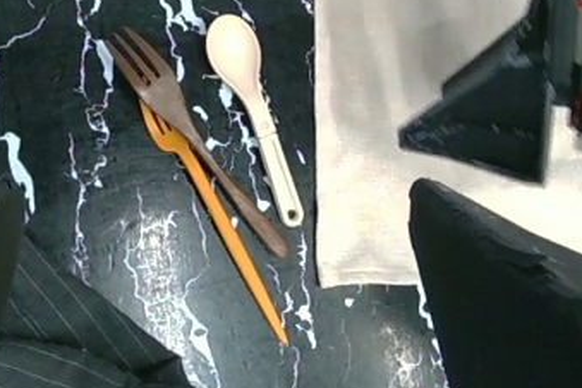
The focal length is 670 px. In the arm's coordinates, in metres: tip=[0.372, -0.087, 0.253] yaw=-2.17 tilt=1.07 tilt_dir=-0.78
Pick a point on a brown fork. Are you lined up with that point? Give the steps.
Brown fork: pixel (141, 64)
Where the gripper would land if lowered straight down: (88, 210)
Offset right in the picture ~ 0.024 m
Offset up in the picture ~ 0.082 m
Picture right, in the arm's axes = (cos(yaw), sin(yaw)) = (cos(-2.17), sin(-2.17)) = (-0.564, -0.826)
Picture up, in the arm's axes = (-sin(yaw), cos(yaw)) = (0.826, -0.564)
Move = offset right * picture right + offset up * picture up = 0.024 * (-0.564, -0.826) + 0.082 * (0.826, -0.564) = (0.054, -0.066) m
New position = tip + move = (0.372, -0.087) + (0.054, -0.066) = (0.426, -0.153) m
Distance to move = sqrt(0.054**2 + (-0.066)**2) = 0.085 m
Lined up (within 0.02 m)? 0.085 >= 0.02, so no
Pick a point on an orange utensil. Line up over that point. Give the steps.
Orange utensil: pixel (167, 138)
Where the gripper would land if lowered straight down: (88, 210)
Offset right in the picture ~ 0.043 m
Offset up in the picture ~ 0.043 m
Picture right, in the arm's axes = (cos(yaw), sin(yaw)) = (cos(-2.17), sin(-2.17)) = (-0.564, -0.826)
Picture up, in the arm's axes = (-sin(yaw), cos(yaw)) = (0.826, -0.564)
Move = offset right * picture right + offset up * picture up = 0.043 * (-0.564, -0.826) + 0.043 * (0.826, -0.564) = (0.011, -0.060) m
New position = tip + move = (0.372, -0.087) + (0.011, -0.060) = (0.383, -0.147) m
Distance to move = sqrt(0.011**2 + (-0.060)**2) = 0.061 m
Lined up before the move (within 0.02 m)? 0.061 >= 0.02, so no
